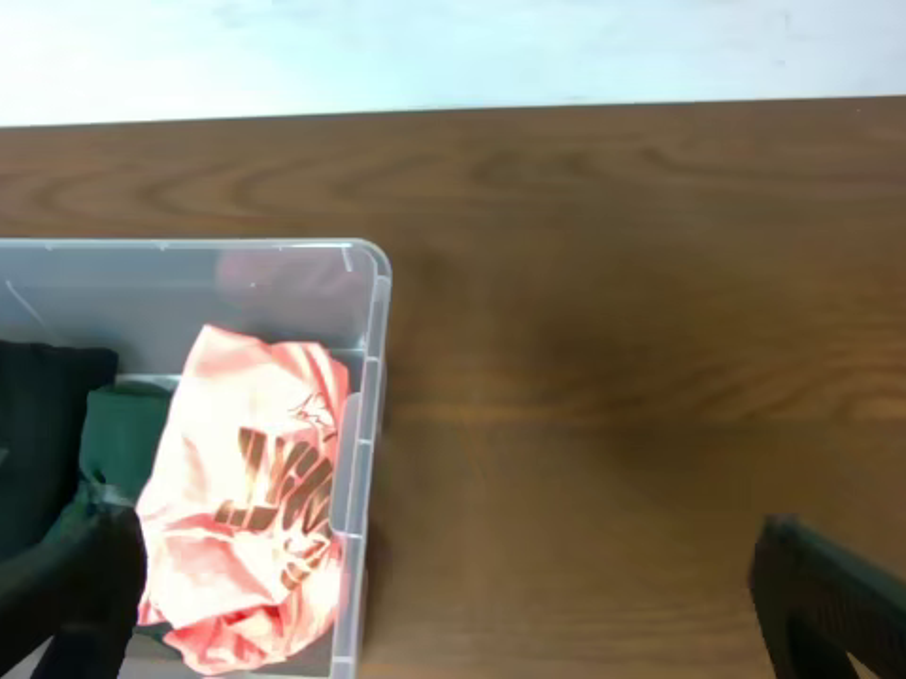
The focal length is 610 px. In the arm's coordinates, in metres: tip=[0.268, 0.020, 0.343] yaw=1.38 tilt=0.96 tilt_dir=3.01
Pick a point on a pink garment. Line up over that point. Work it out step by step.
Pink garment: at (246, 555)
Going straight down, the gripper lands at: (487, 661)
Gap right in the image ≈ -0.144 m
Gap up in the image ≈ 0.053 m
Image right, in the arm's axes = (cos(yaw), sin(yaw)) = (cos(1.38), sin(1.38)) = (0.190, 0.982)
Image up, in the arm's axes = (-sin(yaw), cos(yaw)) = (-0.982, 0.190)
Move = gap right × image right + gap up × image up = -0.144 × (0.190, 0.982) + 0.053 × (-0.982, 0.190) = (-0.079, -0.131) m
Goal = tip + move = (0.268, 0.020) + (-0.079, -0.131) = (0.189, -0.111) m
Length of the move = √((-0.079)² + (-0.131)²) = 0.153 m
Lined up to begin with (within 0.02 m)? 0.153 ≥ 0.02, so no
